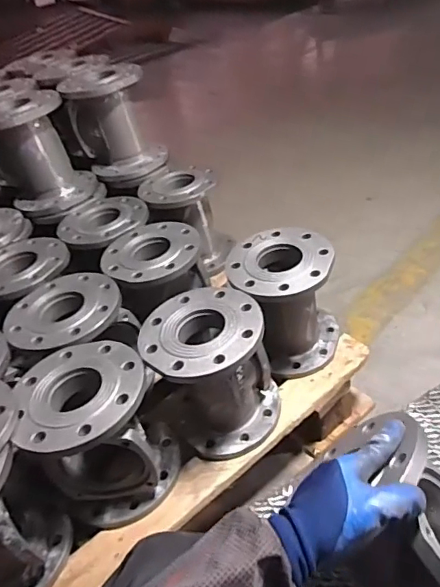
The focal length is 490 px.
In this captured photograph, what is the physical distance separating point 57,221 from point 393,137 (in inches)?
63.17

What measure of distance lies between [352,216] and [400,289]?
1.634 feet

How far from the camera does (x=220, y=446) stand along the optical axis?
85.1 cm

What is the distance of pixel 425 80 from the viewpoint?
7.649ft

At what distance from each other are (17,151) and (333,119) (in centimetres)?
177.6

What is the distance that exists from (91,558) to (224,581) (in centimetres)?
48.5

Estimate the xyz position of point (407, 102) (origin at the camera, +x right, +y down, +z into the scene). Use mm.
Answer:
(924, -934, 2284)

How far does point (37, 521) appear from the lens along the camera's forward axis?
803mm

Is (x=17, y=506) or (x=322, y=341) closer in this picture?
(x=17, y=506)

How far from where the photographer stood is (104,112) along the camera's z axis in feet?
3.883

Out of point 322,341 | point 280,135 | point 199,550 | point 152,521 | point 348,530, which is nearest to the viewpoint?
point 348,530

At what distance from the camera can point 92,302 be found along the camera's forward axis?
89.1 cm

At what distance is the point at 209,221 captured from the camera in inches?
48.81

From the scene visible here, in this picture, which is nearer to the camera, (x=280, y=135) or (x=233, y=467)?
(x=233, y=467)

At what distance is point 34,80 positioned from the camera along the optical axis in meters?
1.324

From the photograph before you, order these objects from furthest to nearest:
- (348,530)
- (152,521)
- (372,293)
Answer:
(372,293), (152,521), (348,530)

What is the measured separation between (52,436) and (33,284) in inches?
15.69

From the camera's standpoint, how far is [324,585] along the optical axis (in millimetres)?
635

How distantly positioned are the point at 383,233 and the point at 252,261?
0.940 meters

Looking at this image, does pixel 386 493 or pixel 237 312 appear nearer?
pixel 386 493

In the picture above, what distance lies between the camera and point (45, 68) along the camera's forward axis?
140.9 cm

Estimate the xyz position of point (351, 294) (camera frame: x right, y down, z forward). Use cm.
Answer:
(39.5, 0.2, 140.8)

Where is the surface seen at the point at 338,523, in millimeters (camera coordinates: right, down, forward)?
(99, 187, 390)
